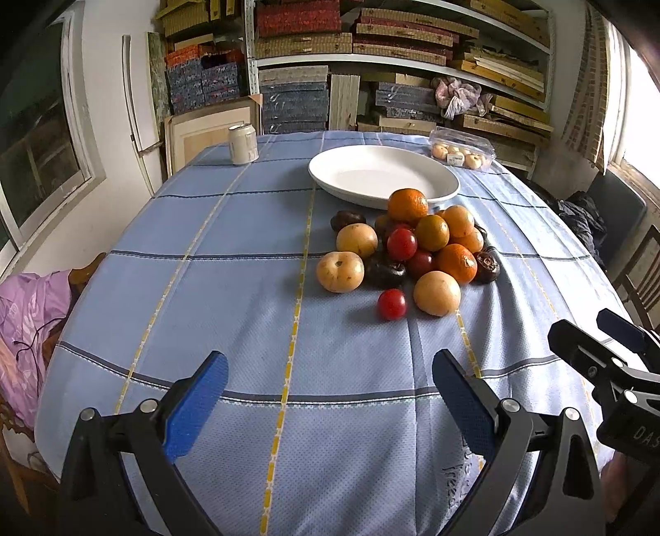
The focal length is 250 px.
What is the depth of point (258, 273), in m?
0.267
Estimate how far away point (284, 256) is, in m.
0.284
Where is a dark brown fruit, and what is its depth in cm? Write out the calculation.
Location: (342, 218)
Edges: (330, 224), (360, 214)
Apparent size = √((360 − 330)² + (224 − 214)²) = 32 px
Actual size ≈ 3.7 cm
Depth = focal length × actual size ÷ apparent size = 250 × 3.7 ÷ 32 = 28.9 cm
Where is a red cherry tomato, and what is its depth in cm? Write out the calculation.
Location: (392, 306)
Edges: (388, 289), (394, 319)
Apparent size = √((394 − 388)² + (319 − 289)²) = 31 px
Actual size ≈ 2.7 cm
Depth = focal length × actual size ÷ apparent size = 250 × 2.7 ÷ 31 = 21.8 cm
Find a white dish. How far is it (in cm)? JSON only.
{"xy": [363, 175], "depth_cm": 42.6}
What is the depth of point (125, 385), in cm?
16.4
